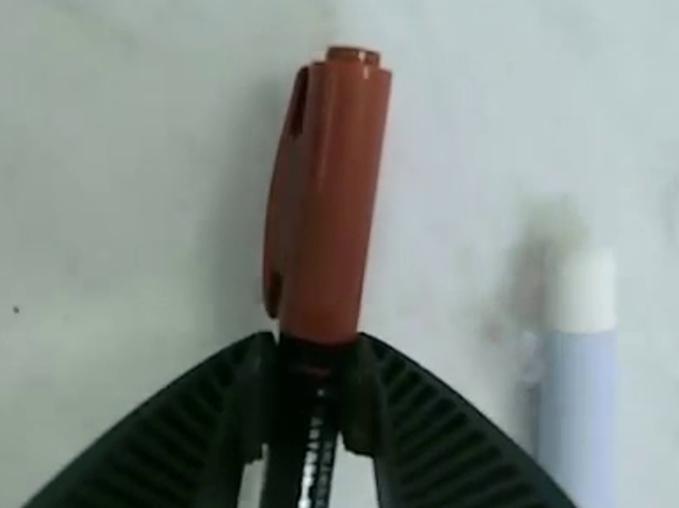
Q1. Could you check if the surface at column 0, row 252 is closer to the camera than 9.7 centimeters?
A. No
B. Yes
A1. A

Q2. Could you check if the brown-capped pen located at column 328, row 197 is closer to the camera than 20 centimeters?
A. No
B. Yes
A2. B

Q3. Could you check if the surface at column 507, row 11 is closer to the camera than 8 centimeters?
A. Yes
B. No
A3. B

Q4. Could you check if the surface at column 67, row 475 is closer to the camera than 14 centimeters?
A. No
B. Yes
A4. B

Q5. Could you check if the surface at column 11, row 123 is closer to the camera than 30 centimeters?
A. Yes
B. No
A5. A

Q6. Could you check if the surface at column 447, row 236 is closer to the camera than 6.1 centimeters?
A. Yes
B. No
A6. B

